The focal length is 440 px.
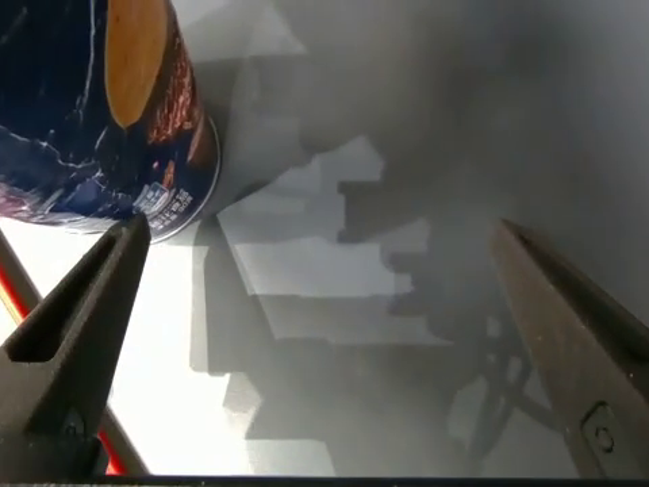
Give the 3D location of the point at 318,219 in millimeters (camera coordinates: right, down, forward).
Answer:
(-3, -10, 184)

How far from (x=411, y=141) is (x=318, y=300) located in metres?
0.08

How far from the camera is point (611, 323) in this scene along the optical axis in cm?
8.9

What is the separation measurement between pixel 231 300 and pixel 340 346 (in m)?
0.05

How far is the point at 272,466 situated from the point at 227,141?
13.1 centimetres

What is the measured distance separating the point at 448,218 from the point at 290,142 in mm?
75

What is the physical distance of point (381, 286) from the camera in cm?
18.5

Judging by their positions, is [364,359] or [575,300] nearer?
[575,300]

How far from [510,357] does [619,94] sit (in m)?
0.13

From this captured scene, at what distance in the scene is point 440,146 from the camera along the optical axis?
0.20m

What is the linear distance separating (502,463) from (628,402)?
0.407 feet

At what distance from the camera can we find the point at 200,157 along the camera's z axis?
0.14 metres

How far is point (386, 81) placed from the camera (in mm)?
197

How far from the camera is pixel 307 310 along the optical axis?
179 mm

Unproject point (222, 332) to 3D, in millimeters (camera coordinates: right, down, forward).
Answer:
(-41, 35, 173)

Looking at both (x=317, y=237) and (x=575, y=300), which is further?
(x=317, y=237)

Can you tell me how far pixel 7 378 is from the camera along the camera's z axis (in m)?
0.07

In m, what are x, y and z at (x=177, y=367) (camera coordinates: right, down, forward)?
(-0.058, 0.049, 0.169)

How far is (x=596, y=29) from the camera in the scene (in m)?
0.21

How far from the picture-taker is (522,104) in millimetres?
204

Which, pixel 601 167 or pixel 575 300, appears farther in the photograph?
pixel 601 167
